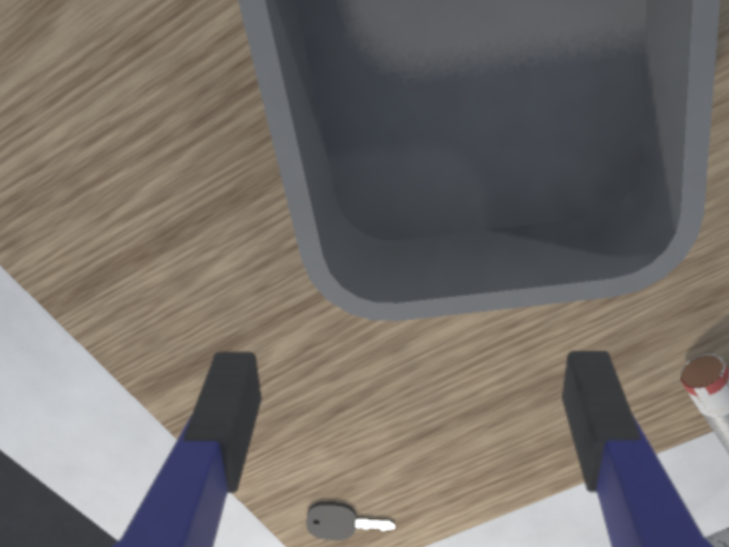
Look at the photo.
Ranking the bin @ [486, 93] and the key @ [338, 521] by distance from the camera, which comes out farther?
the key

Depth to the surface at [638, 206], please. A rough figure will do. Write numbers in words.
twenty-nine centimetres

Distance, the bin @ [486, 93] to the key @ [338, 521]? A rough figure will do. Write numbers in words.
twenty-five centimetres

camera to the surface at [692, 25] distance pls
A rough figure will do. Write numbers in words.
twenty-two centimetres

